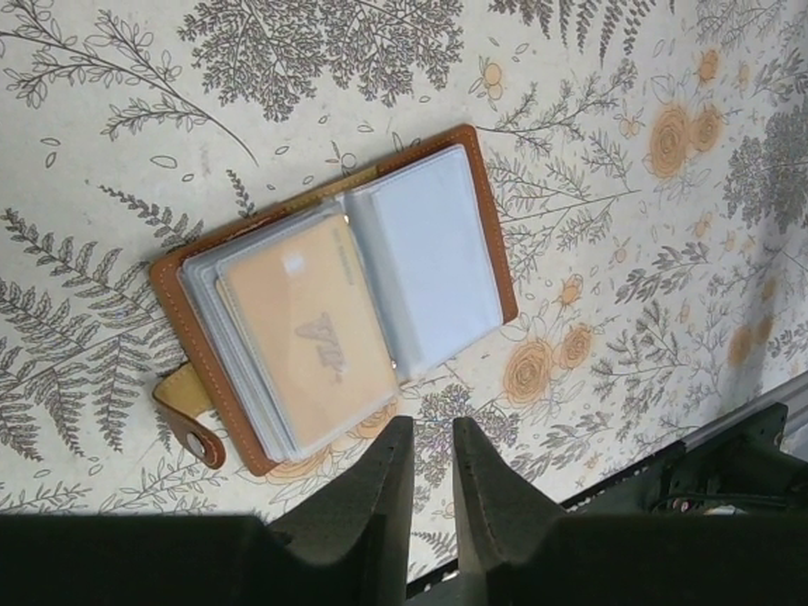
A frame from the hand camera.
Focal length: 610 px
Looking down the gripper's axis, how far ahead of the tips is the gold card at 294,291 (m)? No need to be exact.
0.08 m

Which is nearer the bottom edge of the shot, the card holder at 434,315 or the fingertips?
the fingertips

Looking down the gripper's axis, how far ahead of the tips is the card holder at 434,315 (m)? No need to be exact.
0.11 m

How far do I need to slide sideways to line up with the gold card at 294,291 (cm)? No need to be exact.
6 cm to the left

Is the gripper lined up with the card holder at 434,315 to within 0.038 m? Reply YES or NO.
NO

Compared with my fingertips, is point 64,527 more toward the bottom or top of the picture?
bottom

